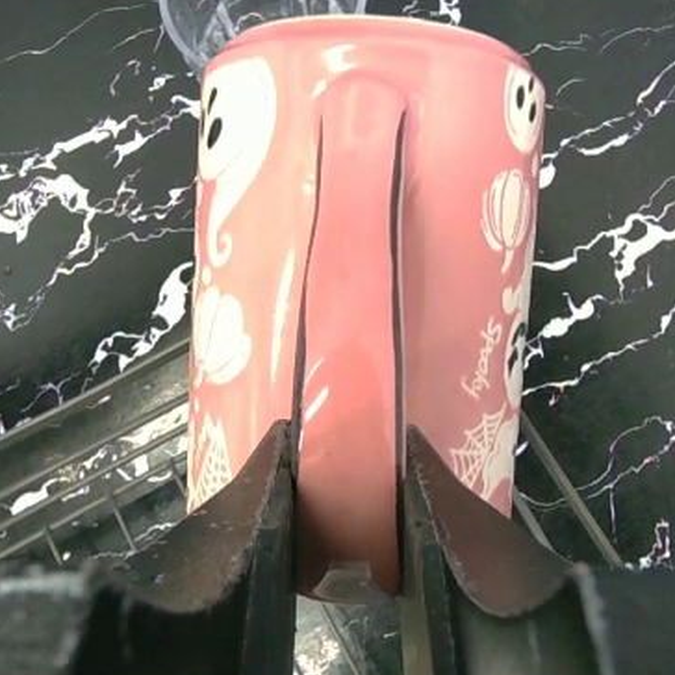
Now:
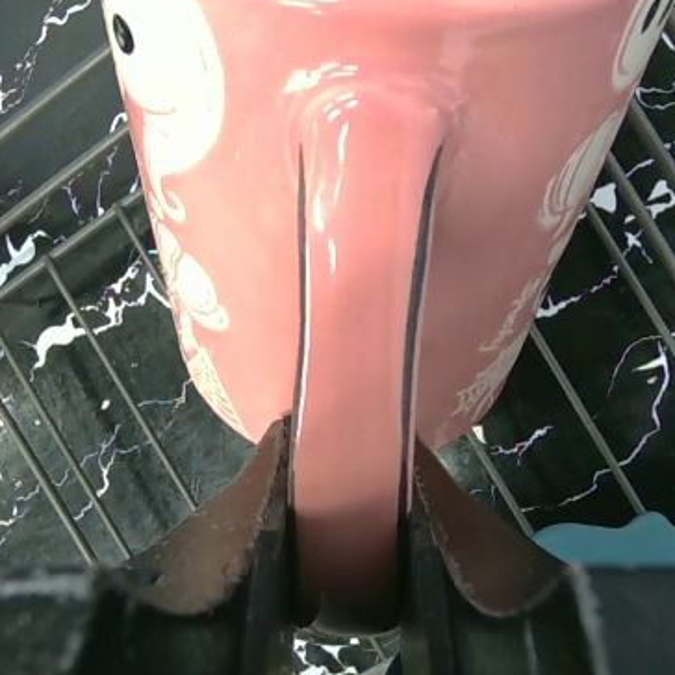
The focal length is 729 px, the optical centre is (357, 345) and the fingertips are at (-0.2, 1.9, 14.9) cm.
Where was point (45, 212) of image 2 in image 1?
[37, 403]
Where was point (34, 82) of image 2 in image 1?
[42, 310]
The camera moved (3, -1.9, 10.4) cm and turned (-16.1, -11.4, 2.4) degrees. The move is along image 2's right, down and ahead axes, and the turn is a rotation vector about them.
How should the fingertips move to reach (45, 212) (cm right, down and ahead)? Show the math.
In image 1: (37, 403)
Lens distortion: small
Without the rotation = (37, 403) rotated by (16.1, 11.4, -2.4) degrees = (194, 208)
Disparity in x = 194 - 45 = 149 px
Pixels from centre = 194 - 357 = -163 px
Depth = (focal length × move right - pixels from centre × move ahead) / disparity = (729 × 3 - (-163) × 10.4) / 149 = (2187 - (-1695.2)) / 149 = 3882.2 / 149 = 26.1 cm
Right of the camera = (x - centre x) × depth / focal length = (45 - 357) × 26.1 / 729 = -11.2 cm
Down from the camera = (y - centre y) × depth / focal length = (212 - 345) × 26.1 / 729 = -4.8 cm
From the fingertips = (right, down, depth) - fingertips = (-11.2, -4.8, 26.1) - (-0.2, 1.9, 14.9) = (-11.0, -6.7, 11.2) cm
Is that point where the fingertips would close? no
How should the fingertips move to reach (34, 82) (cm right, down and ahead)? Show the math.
In image 1: (42, 310)
Lens distortion: small
Without the rotation = (42, 310) rotated by (16.1, 11.4, -2.4) degrees = (187, 115)
Disparity in x = 187 - 34 = 153 px
Pixels from centre = 187 - 357 = -170 px
Depth = (focal length × move right - pixels from centre × move ahead) / disparity = (729 × 3 - (-170) × 10.4) / 153 = (2187 - (-1768)) / 153 = 3955 / 153 = 25.8 cm
Right of the camera = (x - centre x) × depth / focal length = (34 - 357) × 25.8 / 729 = -11.4 cm
Down from the camera = (y - centre y) × depth / focal length = (82 - 345) × 25.8 / 729 = -9.3 cm
From the fingertips = (right, down, depth) - fingertips = (-11.4, -9.3, 25.8) - (-0.2, 1.9, 14.9) = (-11.2, -11.2, 10.9) cm
Is that point where the fingertips would close? no
